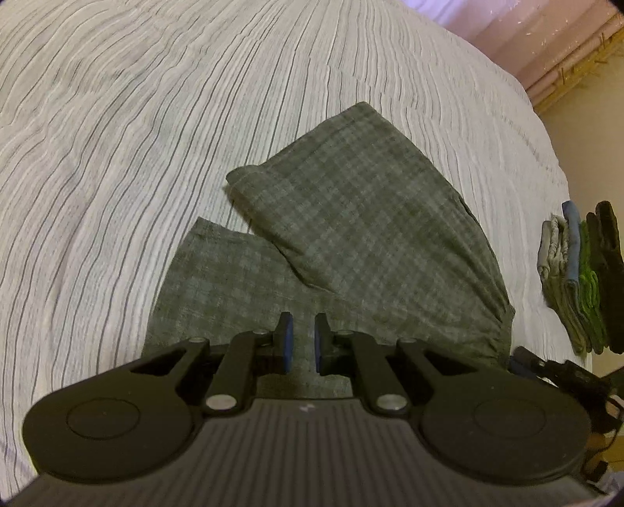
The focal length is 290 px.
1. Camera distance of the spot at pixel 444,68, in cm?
around 57.7 cm
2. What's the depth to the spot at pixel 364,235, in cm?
around 28.7 cm
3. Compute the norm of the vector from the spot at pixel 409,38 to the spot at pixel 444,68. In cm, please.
around 11.9 cm
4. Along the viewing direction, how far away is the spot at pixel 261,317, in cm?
around 21.7 cm
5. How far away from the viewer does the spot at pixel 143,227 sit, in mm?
around 204 mm
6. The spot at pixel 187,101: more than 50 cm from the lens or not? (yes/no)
no
